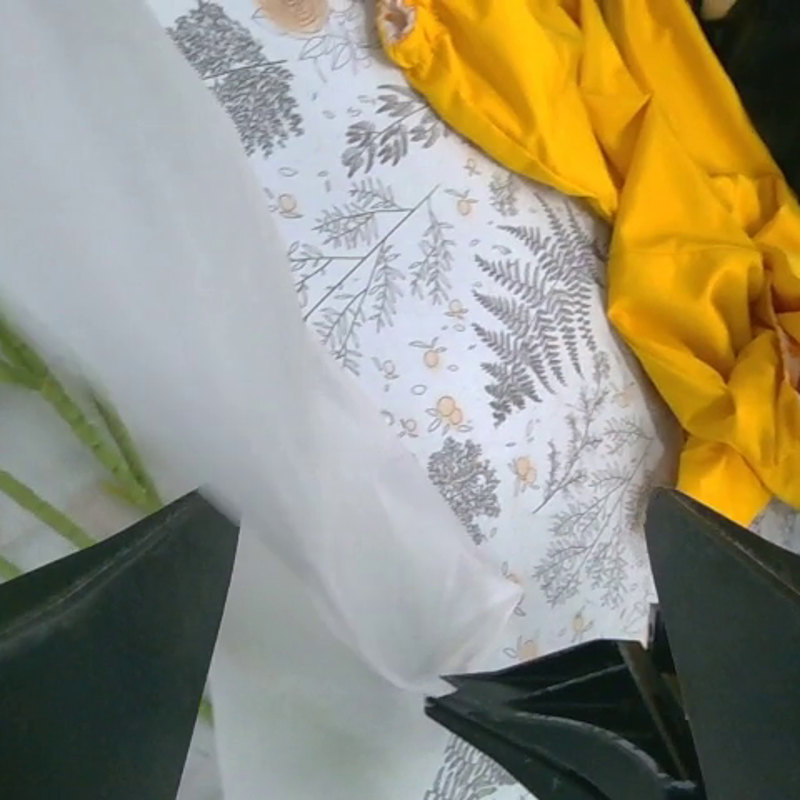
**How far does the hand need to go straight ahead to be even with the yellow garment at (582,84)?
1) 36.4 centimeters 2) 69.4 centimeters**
1

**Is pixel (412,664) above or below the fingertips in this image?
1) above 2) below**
2

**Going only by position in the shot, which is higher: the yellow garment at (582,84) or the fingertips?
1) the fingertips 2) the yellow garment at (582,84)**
2

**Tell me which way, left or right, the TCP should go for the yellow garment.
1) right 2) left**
1

